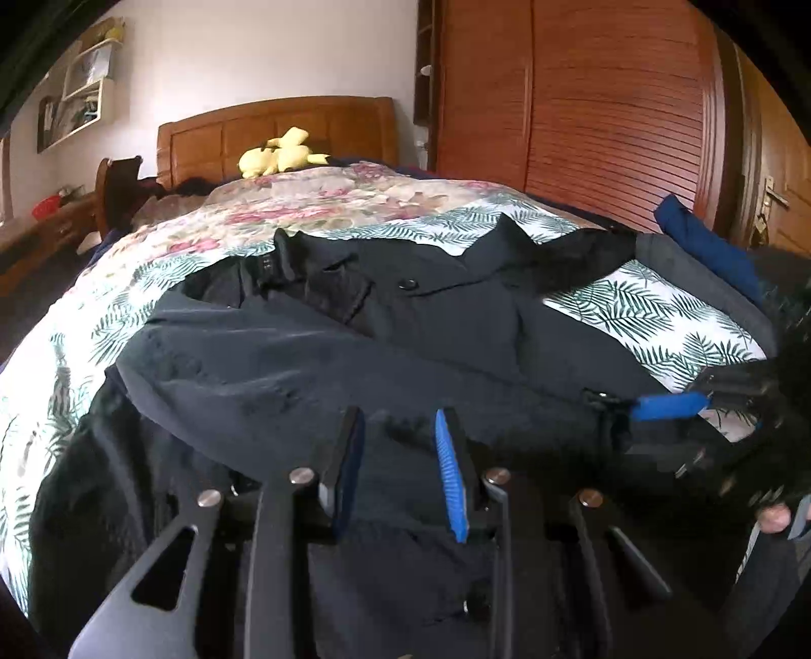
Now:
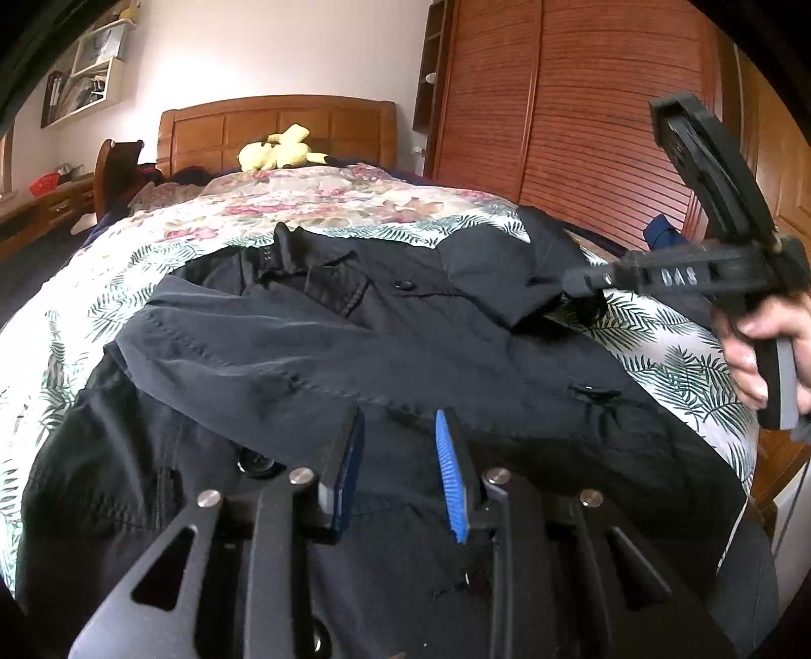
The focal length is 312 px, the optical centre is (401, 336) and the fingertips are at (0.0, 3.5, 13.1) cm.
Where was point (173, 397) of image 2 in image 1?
[171, 421]
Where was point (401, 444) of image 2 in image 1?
[400, 465]
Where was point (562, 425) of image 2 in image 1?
[567, 428]
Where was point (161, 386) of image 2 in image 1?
[159, 409]
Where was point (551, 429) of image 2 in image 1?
[555, 433]
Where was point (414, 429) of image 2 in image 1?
[414, 445]
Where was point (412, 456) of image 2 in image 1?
[411, 479]
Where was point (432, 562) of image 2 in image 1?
[428, 587]
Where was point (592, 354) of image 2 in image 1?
[604, 348]
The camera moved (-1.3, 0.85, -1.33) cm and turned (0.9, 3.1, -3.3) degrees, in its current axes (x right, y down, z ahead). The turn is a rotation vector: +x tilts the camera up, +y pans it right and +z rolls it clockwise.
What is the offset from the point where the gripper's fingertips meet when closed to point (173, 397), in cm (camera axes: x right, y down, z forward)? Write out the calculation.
In image 1: (171, 421)
Lens distortion: too large to triangulate
Depth by eye ≈ 16.5 cm
Right of the camera ≈ -15.3 cm
Down from the camera ≈ 4.1 cm
From the fingertips = (right, down, depth) - fingertips = (-15.3, 4.1, 16.5) - (0.0, 3.5, 13.1) = (-15.3, 0.6, 3.4) cm
Is that point where the fingertips would close? no
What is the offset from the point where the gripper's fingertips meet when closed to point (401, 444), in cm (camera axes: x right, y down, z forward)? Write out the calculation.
In image 1: (400, 465)
Lens distortion: small
Without the rotation = (400, 465) rotated by (-0.9, -3.1, 3.3) degrees = (375, 470)
Shift in x = 375 - 401 = -26 px
Pixels from centre = 375 - 401 = -26 px
Depth = (focal length · move right - pixels from centre · move ahead) / shift = (312 · (-1.3) - (-26) · (-1.33)) / (-26) = (-405.6 - 34.58) / (-26) = -440.18 / (-26) = 16.9 cm
Right of the camera ≈ 0.0 cm
Down from the camera ≈ 6.2 cm
From the fingertips = (right, down, depth) - fingertips = (0.0, 6.2, 16.9) - (0.0, 3.5, 13.1) = (0.0, 2.7, 3.8) cm
Is that point where the fingertips would close? no
